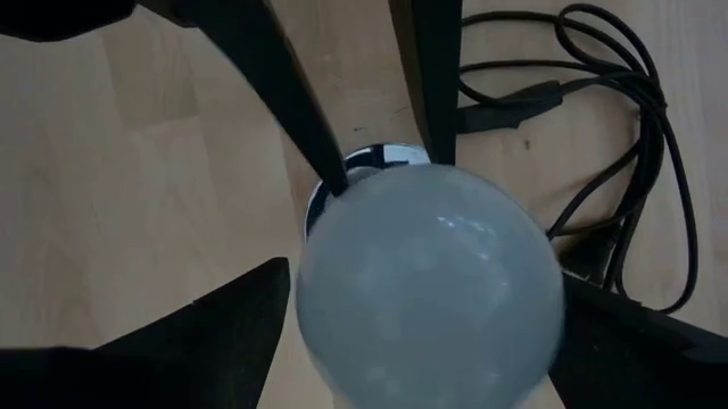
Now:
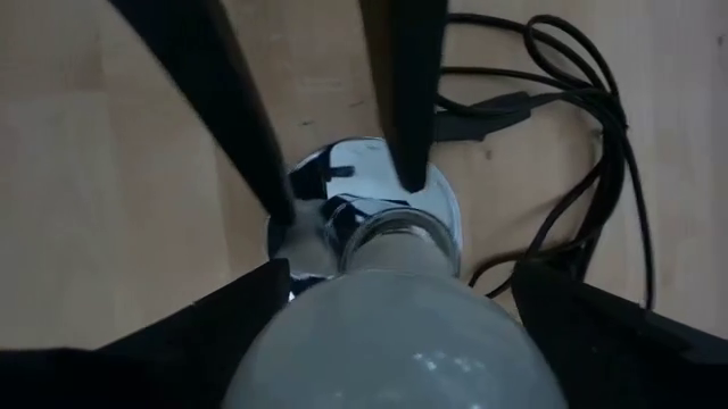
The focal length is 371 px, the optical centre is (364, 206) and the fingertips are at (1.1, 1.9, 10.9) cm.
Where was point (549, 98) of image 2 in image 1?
[583, 83]
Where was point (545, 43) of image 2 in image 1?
[579, 31]
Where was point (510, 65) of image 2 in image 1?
[543, 55]
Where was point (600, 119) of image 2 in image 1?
[635, 100]
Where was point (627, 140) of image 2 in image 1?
[665, 117]
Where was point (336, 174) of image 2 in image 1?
[390, 166]
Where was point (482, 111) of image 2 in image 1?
[516, 101]
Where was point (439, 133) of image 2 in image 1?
[472, 123]
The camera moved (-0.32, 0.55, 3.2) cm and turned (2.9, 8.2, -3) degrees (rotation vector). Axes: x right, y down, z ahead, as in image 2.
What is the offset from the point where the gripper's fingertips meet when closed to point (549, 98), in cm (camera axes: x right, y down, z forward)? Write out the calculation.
Same point in image 1: (583, 83)
Lens distortion: small
Without the rotation = (583, 83) rotated by (-2.9, -8.2, 3) degrees = (519, 121)
Shift in x = 519 - 549 = -30 px
Pixels from centre = 519 - 364 = 155 px
Depth = (focal length × move right - pixels from centre × move ahead) / shift = (371 × (-0.32) - 155 × 3.2) / (-30) = (-118.72 - 496) / (-30) = -614.72 / (-30) = 20.5 cm
Right of the camera = (x - centre x) × depth / focal length = (549 - 364) × 20.5 / 371 = 10.2 cm
Down from the camera = (y - centre y) × depth / focal length = (98 - 206) × 20.5 / 371 = -6.0 cm
From the fingertips = (right, down, depth) - fingertips = (10.2, -6.0, 20.5) - (1.1, 1.9, 10.9) = (9.1, -7.9, 9.6) cm
Between the fingers? no
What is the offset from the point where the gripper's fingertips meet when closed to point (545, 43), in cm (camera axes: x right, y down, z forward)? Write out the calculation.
Same point in image 1: (579, 31)
Lens distortion: small
Without the rotation = (579, 31) rotated by (-2.9, -8.2, 3) degrees = (517, 73)
Shift in y = 73 - 43 = 30 px
Pixels from centre = 73 - 206 = -133 px
Depth = (focal length × move down - pixels from centre × move ahead) / shift = (371 × 0.55 - (-133) × 3.2) / 30 = (204.05 - (-425.6)) / 30 = 629.65 / 30 = 21.0 cm
Right of the camera ≈ 10.4 cm
Down from the camera ≈ -9.3 cm
From the fingertips = (right, down, depth) - fingertips = (10.4, -9.3, 21.0) - (1.1, 1.9, 10.9) = (9.3, -11.2, 10.1) cm
Between the fingers? no
